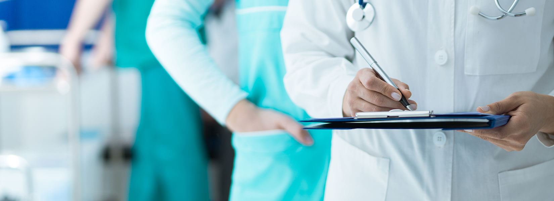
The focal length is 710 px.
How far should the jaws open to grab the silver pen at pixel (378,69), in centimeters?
approx. 1.0 centimeters
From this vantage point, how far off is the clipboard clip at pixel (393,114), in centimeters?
approx. 92.5 centimeters
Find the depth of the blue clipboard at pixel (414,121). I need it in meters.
approx. 0.952 meters
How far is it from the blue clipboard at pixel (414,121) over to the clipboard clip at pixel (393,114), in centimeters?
approx. 4.4 centimeters
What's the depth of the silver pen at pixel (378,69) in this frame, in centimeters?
approx. 102.7 centimeters
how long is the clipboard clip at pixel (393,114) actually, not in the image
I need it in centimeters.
approx. 9.9 centimeters
